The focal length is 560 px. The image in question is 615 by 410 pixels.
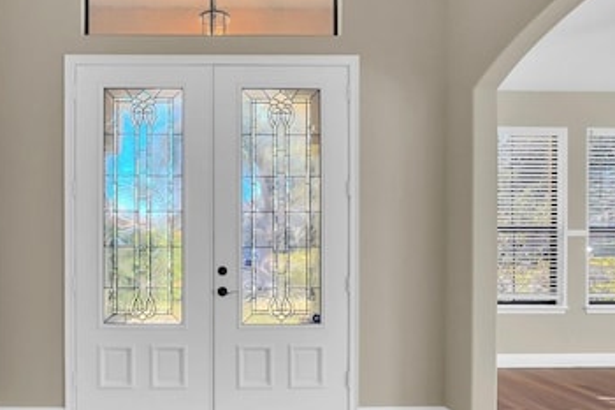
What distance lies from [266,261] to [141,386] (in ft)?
4.00

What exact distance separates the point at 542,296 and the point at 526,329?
0.41 m

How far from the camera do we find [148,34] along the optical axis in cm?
383

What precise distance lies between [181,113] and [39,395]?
2.17m

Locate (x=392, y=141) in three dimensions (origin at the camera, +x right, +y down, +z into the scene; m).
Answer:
(0.56, -0.42, 4.02)

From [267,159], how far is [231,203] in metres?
0.40

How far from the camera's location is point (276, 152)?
12.8 ft

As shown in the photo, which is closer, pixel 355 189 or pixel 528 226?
pixel 355 189

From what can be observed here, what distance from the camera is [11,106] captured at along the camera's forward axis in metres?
3.59

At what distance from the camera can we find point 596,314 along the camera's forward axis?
6.42 m

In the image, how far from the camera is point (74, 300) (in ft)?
11.7

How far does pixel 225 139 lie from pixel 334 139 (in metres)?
0.75

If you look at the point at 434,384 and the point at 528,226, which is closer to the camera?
the point at 434,384

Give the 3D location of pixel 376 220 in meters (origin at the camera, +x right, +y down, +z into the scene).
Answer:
(0.45, 0.12, 3.95)

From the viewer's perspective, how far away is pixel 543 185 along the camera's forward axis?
6.47m

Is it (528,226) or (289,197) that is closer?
(289,197)

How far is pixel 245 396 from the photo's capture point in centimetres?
372

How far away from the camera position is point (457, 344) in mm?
3815

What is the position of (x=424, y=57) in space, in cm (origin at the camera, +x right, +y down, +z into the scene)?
(76, -100, 410)

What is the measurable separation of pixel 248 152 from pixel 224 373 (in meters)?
1.54

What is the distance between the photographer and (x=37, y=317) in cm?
351
